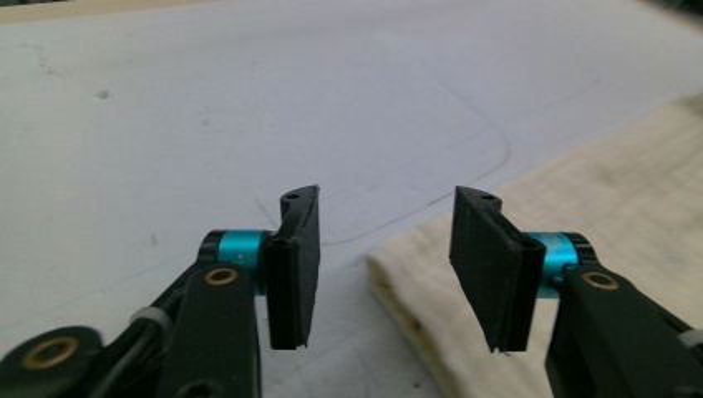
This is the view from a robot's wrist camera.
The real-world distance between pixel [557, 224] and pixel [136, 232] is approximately 18 centimeters.
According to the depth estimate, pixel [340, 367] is 12 centimeters from the camera.
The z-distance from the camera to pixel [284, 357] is 12 centimeters.
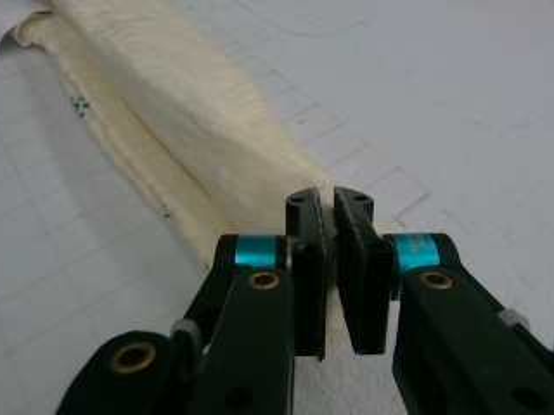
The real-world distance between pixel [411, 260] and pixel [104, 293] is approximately 11 centimeters.
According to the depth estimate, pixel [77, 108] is 20 centimeters from the camera.
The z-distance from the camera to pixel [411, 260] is 8 centimeters.
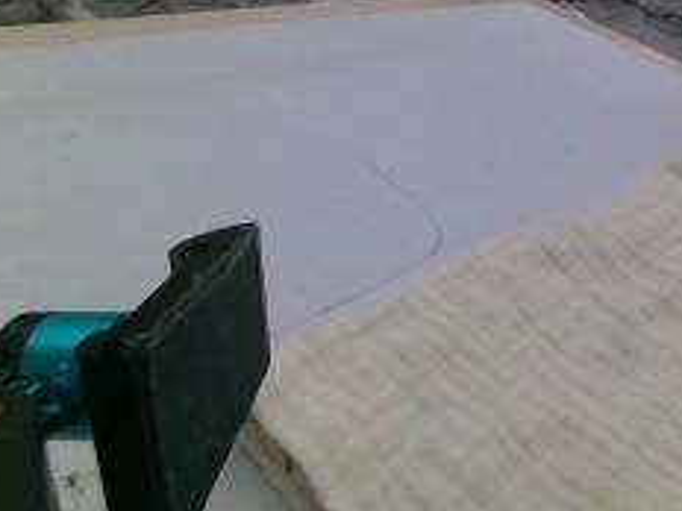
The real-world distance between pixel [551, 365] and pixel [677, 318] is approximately 7 centimeters.
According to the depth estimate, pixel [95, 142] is 28 centimeters from the camera.
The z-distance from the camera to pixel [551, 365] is 21 centimeters.
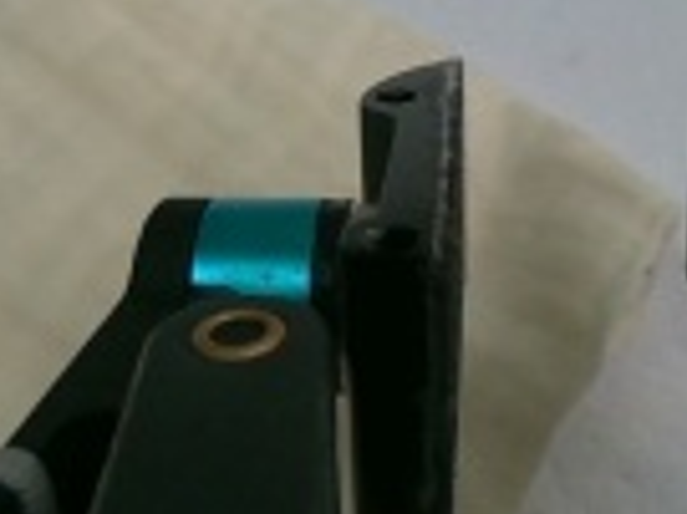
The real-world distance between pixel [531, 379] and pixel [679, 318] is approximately 2 centimeters.
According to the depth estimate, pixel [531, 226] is 13 centimeters from the camera.
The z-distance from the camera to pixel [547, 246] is 13 centimeters.
